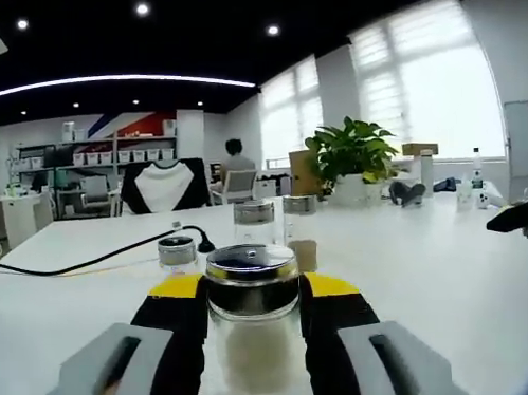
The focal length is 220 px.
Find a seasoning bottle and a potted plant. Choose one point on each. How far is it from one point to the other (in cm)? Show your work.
Seasoning bottle: pixel (298, 206), depth ≈ 32.1 cm
Potted plant: pixel (352, 155), depth ≈ 80.7 cm
Offset in the image plane ≈ 33.9 cm
Depth offset = 80.7 − 32.1 = 48.6 cm
Distance = √(offset in the image plane² + depth offset²) = √(33.9² + 48.6²) = 59.3 cm
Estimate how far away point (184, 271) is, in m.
0.226
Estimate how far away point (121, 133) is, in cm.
438.1
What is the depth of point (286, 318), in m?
0.090
